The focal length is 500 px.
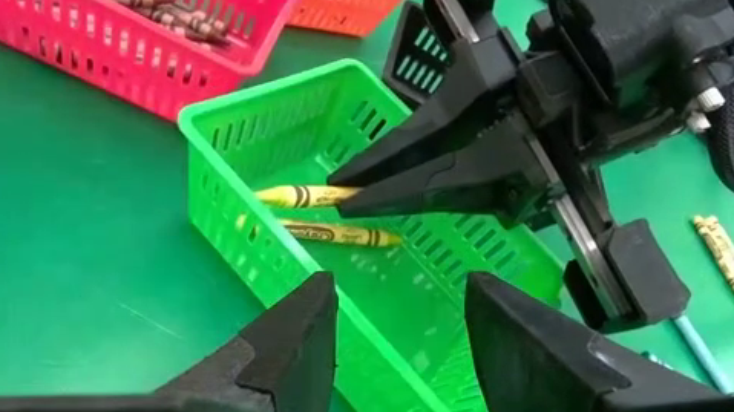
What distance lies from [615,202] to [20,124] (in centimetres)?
45.0

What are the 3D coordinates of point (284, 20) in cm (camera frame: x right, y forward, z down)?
(-4.1, 24.2, -9.1)

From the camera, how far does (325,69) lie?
0.232 meters

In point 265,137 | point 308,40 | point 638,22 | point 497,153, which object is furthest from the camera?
point 308,40

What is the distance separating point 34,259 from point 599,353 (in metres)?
0.193

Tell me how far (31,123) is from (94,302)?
0.293 ft

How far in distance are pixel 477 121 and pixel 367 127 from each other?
7.7 cm

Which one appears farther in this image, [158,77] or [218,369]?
[158,77]

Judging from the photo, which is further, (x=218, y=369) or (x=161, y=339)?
(x=161, y=339)

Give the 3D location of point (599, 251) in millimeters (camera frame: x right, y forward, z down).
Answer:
(87, 187, 17)

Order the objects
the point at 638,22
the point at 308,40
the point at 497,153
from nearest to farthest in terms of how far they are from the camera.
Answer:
the point at 638,22 < the point at 497,153 < the point at 308,40

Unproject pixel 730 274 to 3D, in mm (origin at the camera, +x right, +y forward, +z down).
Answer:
(344, 475, 65)

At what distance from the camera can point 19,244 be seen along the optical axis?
182 mm

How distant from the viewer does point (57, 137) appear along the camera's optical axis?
0.706 ft

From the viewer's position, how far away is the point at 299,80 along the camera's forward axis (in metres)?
0.220

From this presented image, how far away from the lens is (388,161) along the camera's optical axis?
0.670ft

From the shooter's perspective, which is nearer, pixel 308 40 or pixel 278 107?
pixel 278 107

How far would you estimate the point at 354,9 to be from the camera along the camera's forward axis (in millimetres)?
347

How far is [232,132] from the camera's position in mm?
207

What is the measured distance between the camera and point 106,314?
184mm

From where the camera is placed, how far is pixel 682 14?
150 millimetres

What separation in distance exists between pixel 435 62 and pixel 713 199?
0.454 meters

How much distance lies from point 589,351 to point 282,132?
0.193 meters
